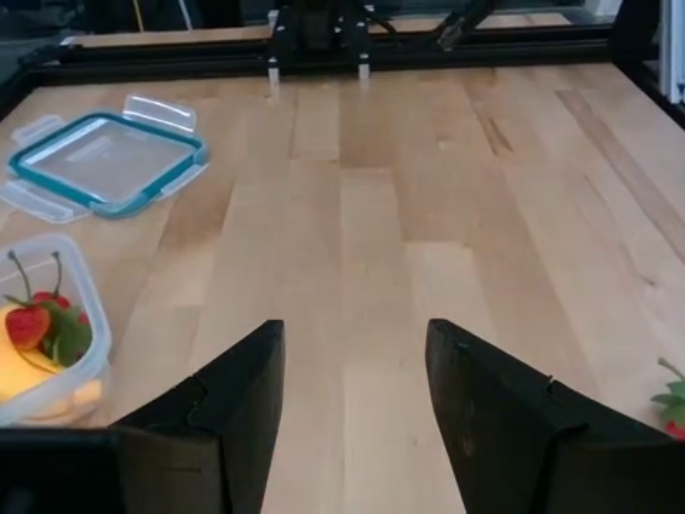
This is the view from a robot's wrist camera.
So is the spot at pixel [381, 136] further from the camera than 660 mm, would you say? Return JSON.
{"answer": false}
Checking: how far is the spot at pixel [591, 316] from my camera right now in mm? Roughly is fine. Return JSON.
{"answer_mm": 298}
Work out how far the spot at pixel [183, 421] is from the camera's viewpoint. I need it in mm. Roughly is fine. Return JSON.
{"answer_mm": 60}
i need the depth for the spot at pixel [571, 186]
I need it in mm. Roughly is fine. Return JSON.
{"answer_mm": 396}
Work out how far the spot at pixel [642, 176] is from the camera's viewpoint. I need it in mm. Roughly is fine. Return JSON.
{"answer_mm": 405}
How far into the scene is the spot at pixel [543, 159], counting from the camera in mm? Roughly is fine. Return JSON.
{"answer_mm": 427}
